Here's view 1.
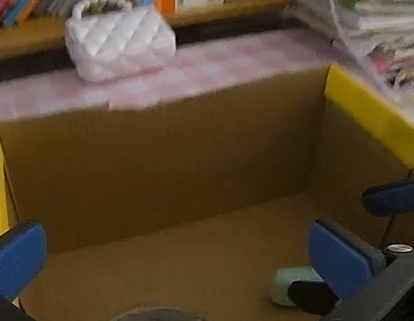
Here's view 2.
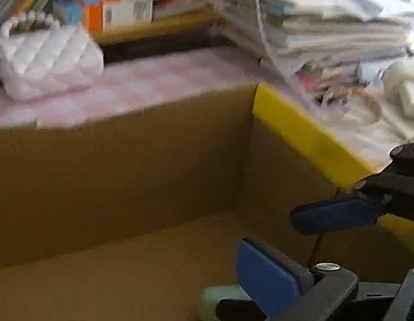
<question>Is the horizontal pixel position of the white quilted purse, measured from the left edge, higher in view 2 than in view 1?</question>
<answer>no</answer>
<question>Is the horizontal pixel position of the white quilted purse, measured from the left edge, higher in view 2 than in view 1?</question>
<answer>no</answer>
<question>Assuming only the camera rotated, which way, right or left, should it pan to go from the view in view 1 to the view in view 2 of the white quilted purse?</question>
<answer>right</answer>
